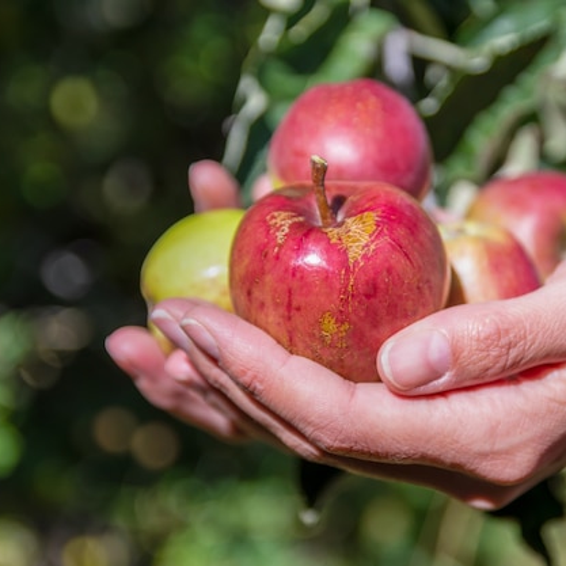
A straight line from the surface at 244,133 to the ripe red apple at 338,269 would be 10.9 centimetres long.
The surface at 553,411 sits 43.6 centimetres from the camera.
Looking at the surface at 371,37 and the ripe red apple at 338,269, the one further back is the surface at 371,37.
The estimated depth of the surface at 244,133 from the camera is 50.9 centimetres.
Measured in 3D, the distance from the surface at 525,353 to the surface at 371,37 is 14.4 centimetres.
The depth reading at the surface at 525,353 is 42.2 centimetres.
